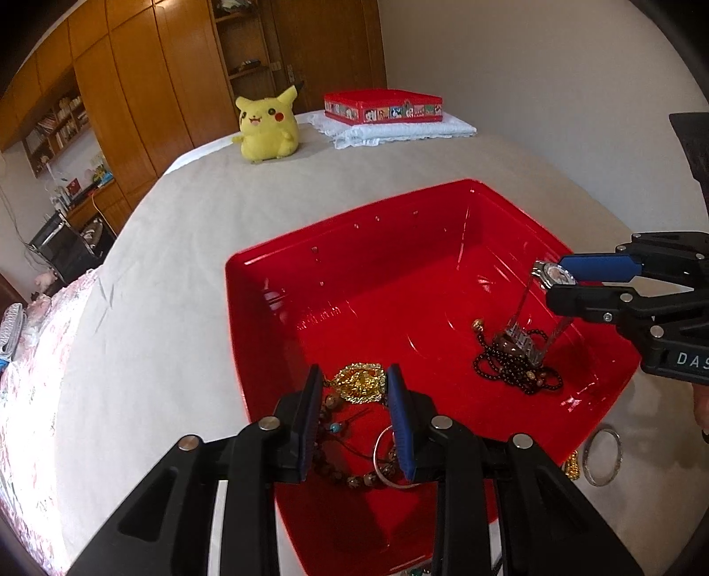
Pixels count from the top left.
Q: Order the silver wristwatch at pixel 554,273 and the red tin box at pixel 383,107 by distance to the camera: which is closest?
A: the silver wristwatch
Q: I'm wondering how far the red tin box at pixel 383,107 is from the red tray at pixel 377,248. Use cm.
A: 45.3cm
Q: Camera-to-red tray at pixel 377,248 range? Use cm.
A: 25.1cm
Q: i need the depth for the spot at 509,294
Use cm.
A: 22.7cm
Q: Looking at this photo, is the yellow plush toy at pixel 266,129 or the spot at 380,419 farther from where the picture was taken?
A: the yellow plush toy at pixel 266,129
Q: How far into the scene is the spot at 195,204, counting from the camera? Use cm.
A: 42.3cm
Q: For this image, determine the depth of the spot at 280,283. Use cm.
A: 23.5cm
